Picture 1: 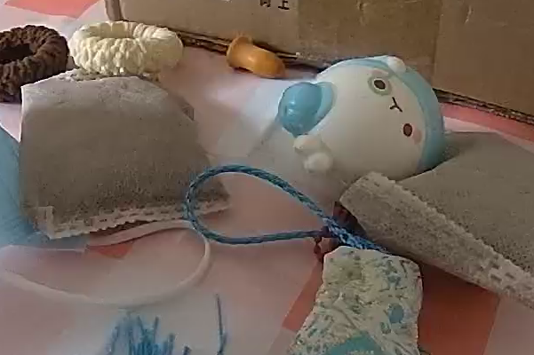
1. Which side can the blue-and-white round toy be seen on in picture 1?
Right.
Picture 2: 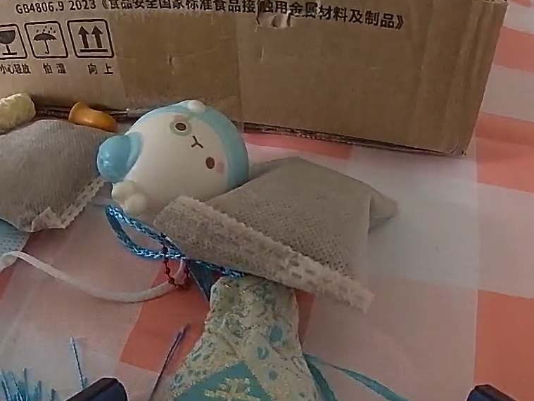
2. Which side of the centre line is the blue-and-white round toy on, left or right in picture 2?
Left.
